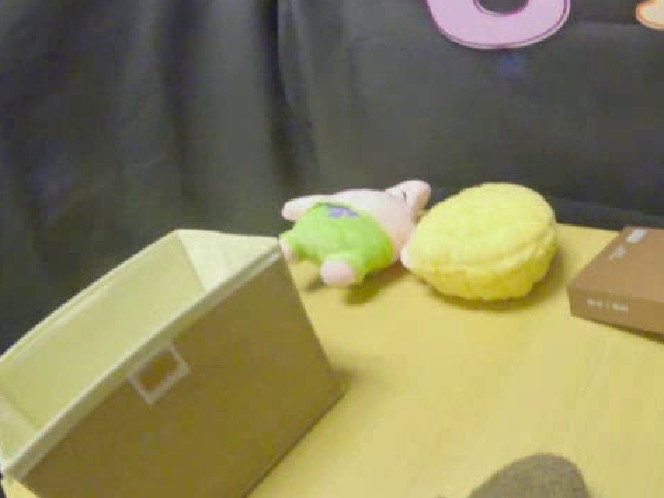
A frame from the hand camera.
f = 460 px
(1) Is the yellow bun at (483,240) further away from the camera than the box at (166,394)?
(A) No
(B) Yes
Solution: (B) Yes
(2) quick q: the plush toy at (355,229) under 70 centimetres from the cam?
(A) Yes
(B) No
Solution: (A) Yes
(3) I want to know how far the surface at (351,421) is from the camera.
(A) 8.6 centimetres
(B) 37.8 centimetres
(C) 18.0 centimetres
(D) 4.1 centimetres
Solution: (B) 37.8 centimetres
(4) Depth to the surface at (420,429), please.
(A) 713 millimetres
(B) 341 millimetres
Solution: (B) 341 millimetres
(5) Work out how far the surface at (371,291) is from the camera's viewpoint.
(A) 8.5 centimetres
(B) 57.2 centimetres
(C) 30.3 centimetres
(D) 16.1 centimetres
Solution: (B) 57.2 centimetres
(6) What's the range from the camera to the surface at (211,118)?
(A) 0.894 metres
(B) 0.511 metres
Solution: (A) 0.894 metres
